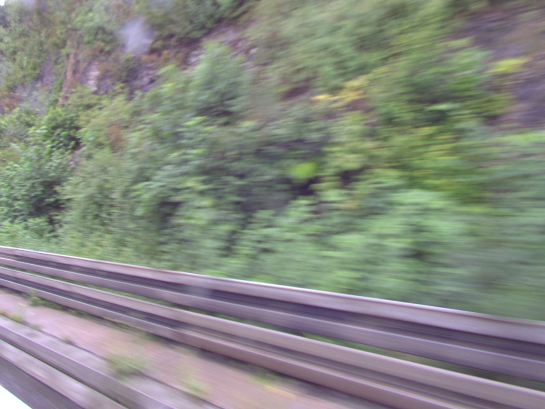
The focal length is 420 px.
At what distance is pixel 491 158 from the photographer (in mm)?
5220

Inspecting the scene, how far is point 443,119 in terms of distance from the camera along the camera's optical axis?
608 centimetres

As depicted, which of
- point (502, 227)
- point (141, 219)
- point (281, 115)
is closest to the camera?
point (502, 227)

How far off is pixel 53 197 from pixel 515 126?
10.4m

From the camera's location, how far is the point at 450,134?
5674mm

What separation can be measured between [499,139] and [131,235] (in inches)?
238

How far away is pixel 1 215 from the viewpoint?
34.6 feet

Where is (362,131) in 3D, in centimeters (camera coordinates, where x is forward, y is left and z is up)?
(625, -129, 103)

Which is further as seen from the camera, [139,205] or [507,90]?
[139,205]

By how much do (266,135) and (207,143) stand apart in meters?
0.99

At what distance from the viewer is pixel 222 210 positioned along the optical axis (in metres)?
6.20

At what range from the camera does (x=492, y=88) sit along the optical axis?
19.4ft

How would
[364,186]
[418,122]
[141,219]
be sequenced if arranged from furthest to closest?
[141,219] > [418,122] > [364,186]

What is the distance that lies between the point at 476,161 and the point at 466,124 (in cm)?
109

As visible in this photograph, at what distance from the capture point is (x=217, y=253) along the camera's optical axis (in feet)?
19.2

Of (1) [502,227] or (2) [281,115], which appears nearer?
(1) [502,227]

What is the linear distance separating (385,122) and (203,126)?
2.71 metres

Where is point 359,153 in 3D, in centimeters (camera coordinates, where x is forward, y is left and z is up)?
(512, -103, 59)

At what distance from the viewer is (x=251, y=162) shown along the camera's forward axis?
6222 millimetres

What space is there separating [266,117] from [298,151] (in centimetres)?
77

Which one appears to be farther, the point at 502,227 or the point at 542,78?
the point at 542,78

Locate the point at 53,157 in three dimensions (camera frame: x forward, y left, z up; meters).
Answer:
(11.48, 6.29, 1.31)

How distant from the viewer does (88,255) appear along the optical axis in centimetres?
729
